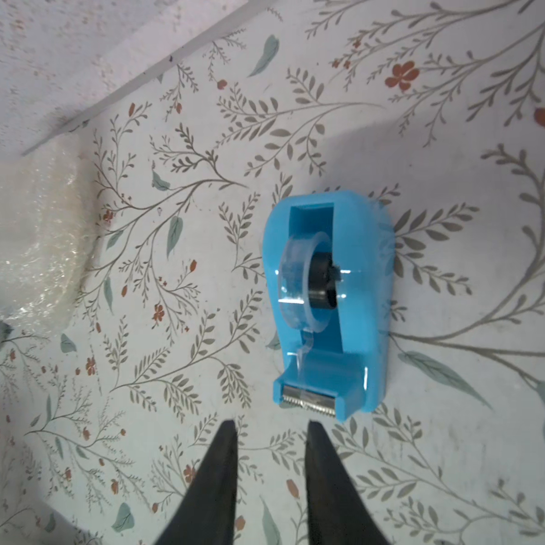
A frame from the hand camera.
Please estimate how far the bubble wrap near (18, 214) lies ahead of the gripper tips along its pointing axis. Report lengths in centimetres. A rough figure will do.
19 cm
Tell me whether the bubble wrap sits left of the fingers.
yep
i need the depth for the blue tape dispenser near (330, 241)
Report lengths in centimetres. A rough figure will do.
14 cm
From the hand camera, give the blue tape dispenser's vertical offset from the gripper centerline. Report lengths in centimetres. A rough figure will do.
4 cm up
